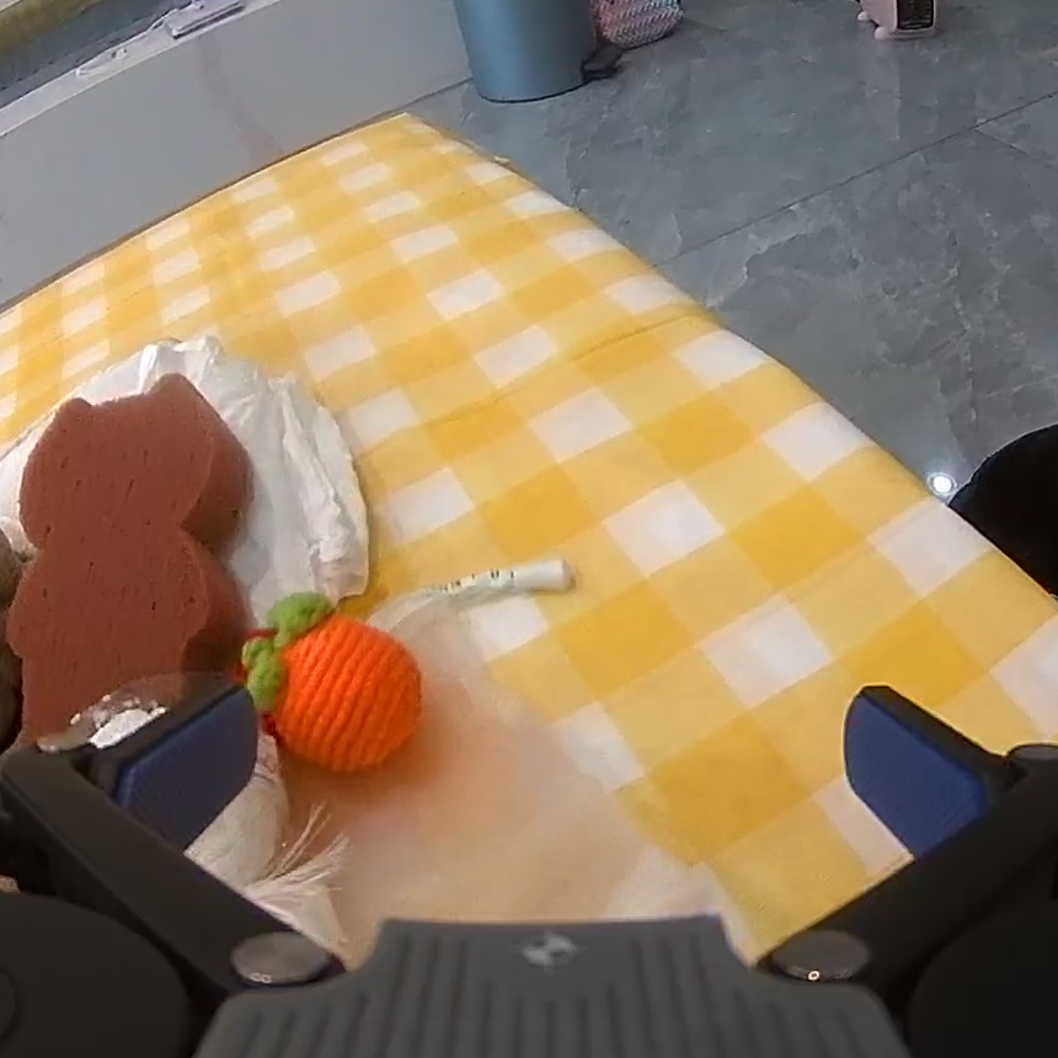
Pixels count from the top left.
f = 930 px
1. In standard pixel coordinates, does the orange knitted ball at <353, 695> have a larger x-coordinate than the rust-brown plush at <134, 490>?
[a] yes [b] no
[a]
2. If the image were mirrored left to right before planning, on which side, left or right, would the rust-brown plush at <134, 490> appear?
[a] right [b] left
[a]
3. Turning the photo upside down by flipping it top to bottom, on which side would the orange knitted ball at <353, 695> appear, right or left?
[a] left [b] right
[a]
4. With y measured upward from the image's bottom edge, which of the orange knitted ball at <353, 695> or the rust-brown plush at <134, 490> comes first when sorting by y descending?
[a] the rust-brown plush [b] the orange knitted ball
[a]
